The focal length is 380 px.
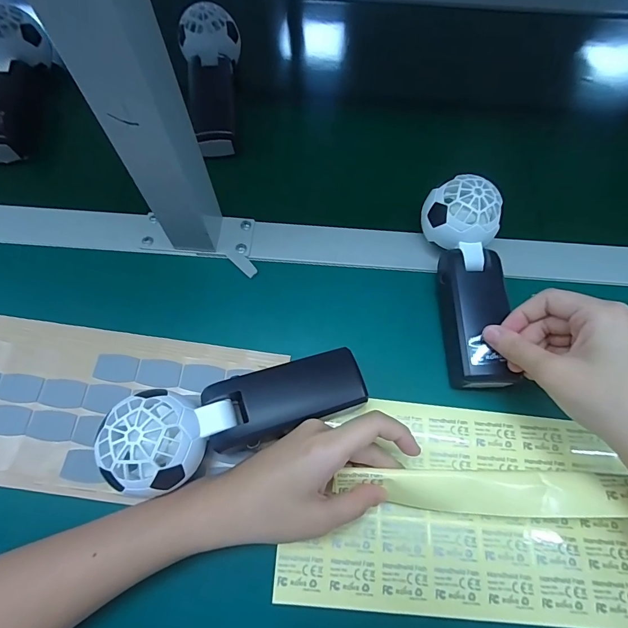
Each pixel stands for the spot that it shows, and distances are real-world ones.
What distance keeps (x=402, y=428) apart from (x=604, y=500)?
139 mm

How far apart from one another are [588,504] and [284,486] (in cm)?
19.3

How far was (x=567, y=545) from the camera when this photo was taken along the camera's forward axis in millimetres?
249

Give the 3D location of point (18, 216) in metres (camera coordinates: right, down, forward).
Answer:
(-0.358, -0.117, 0.461)

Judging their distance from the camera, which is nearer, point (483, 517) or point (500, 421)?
point (483, 517)

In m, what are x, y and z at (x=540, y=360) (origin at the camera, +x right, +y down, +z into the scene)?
(0.138, 0.028, 0.228)

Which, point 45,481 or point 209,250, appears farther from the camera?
point 209,250

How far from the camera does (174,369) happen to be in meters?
0.28

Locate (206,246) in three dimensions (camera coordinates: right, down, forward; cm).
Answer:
(-9.4, -5.8, 32.9)

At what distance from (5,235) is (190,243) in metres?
0.29

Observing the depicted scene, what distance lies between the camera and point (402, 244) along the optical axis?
35.0 centimetres

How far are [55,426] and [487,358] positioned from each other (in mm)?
312

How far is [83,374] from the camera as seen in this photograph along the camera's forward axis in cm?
28.2

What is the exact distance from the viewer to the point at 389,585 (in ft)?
0.78

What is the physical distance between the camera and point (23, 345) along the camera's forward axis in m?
0.29

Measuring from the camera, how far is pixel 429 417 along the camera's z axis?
280 mm

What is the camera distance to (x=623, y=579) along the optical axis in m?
0.24

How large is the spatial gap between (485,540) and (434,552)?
1.43 inches

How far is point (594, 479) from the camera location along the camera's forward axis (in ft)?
0.79

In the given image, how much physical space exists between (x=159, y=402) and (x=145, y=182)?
152 millimetres
